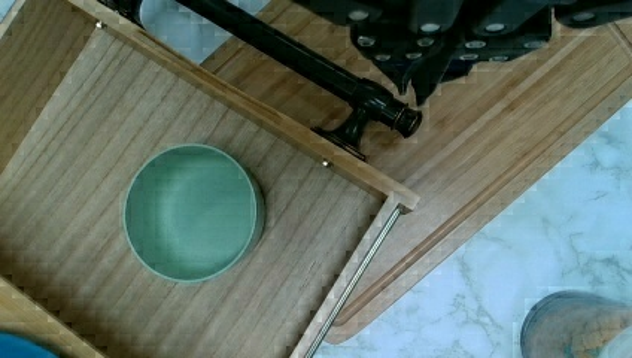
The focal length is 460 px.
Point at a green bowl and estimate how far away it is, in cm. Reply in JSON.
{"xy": [193, 214], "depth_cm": 42.4}
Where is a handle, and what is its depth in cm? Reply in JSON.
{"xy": [298, 57], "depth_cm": 37.8}
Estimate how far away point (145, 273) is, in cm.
43.4
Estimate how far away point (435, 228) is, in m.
0.42
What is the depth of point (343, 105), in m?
0.44
